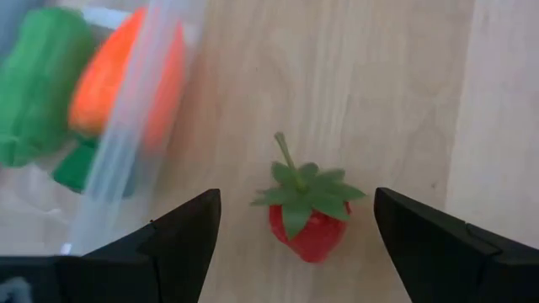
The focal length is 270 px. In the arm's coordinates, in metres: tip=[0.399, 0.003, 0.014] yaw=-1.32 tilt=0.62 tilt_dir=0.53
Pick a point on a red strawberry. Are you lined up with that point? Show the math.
Red strawberry: at (309, 220)
Going straight down, the gripper lands at: (297, 199)
Offset right in the image ≈ 0.005 m
Offset up in the image ≈ -0.008 m
Image right, in the arm's axes = (cos(yaw), sin(yaw)) = (cos(-1.32), sin(-1.32)) = (0.248, -0.969)
Image up, in the arm's axes = (-sin(yaw), cos(yaw)) = (0.969, 0.248)
Move = offset right × image right + offset up × image up = 0.005 × (0.248, -0.969) + (-0.008) × (0.969, 0.248) = (-0.007, -0.007) m
Goal = tip + move = (0.399, 0.003) + (-0.007, -0.007) = (0.392, -0.004) m
Length of the move = √((-0.007)² + (-0.007)²) = 0.010 m
Lined up (within 0.02 m)? 0.010 < 0.02, so yes
